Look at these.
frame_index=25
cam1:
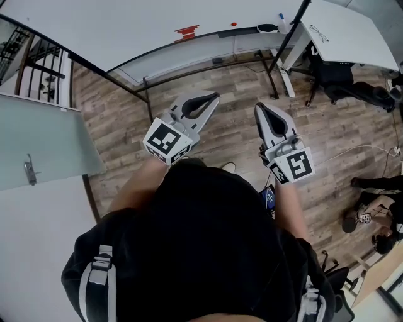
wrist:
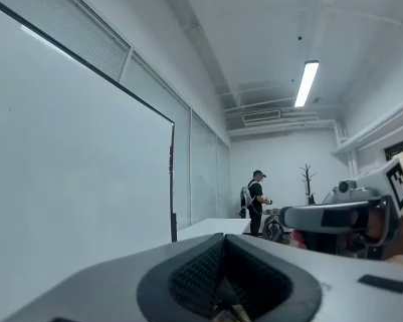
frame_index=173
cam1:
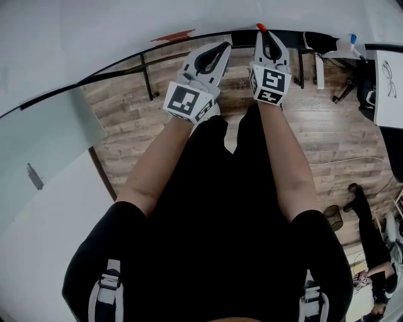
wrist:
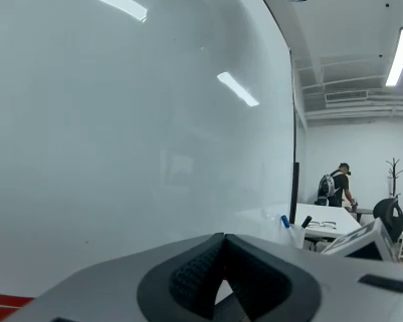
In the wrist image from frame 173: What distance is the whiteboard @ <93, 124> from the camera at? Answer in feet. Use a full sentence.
From the look of it, the whiteboard @ <93, 124> is 0.4 ft from the camera.
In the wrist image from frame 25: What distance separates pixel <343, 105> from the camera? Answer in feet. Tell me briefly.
The picture puts pixel <343, 105> at a depth of 9.3 ft.
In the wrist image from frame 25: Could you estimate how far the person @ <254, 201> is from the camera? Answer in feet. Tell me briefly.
Measured from the camera, the person @ <254, 201> is 9.3 ft away.
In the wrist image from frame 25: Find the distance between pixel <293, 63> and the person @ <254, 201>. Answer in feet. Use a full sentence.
The 3D distance between pixel <293, 63> and the person @ <254, 201> comes to 9.3 ft.
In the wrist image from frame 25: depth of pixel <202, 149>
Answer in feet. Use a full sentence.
Relative to the camera, pixel <202, 149> sits at a depth of 8.0 ft.
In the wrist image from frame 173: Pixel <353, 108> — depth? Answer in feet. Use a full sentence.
The distance between the camera and pixel <353, 108> comes out to 7.2 ft.
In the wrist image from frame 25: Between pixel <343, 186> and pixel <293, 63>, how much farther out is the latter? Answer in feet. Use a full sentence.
The depth of pixel <293, 63> exceeds that of pixel <343, 186> by 6.8 ft.
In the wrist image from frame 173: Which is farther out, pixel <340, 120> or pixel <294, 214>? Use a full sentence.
Of pixel <340, 120> and pixel <294, 214>, the one with the larger depth is pixel <340, 120>.
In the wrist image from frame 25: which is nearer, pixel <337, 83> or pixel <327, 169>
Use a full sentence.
Of pixel <337, 83> and pixel <327, 169>, the camera is closer to pixel <337, 83>.
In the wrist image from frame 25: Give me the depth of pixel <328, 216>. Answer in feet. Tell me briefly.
Pixel <328, 216> sits 0.4 ft from the camera.
